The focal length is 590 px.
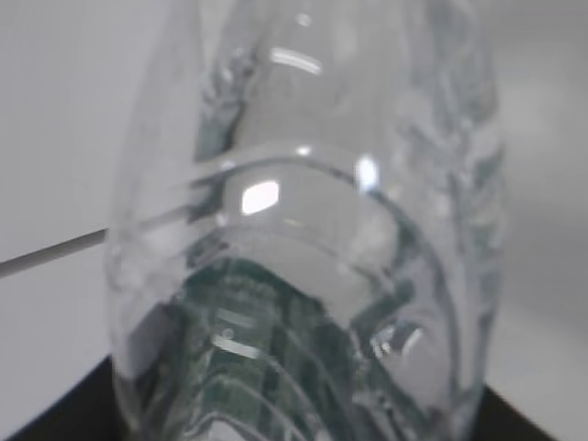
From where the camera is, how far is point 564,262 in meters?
0.226

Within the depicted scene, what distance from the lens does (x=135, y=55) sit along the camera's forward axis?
36.0cm

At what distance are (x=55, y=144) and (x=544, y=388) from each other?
0.278 metres

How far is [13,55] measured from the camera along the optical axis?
0.316m

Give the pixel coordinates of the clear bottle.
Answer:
(306, 226)

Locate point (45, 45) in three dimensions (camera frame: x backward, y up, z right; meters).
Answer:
(-0.326, 0.099, -0.140)

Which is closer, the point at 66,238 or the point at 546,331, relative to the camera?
the point at 546,331

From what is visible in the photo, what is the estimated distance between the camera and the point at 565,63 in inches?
7.89

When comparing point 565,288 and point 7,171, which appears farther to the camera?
point 7,171

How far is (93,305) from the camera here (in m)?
0.365

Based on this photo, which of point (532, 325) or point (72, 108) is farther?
point (72, 108)

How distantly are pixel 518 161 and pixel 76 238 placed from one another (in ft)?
0.825

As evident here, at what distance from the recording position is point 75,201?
34.8 centimetres

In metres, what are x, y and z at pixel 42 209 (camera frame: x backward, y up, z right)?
(-0.337, 0.006, -0.144)

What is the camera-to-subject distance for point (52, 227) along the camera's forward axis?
0.342m

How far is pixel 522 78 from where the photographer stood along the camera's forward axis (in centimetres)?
21.4

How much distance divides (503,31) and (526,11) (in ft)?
0.036

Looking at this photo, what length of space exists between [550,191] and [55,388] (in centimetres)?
29.5
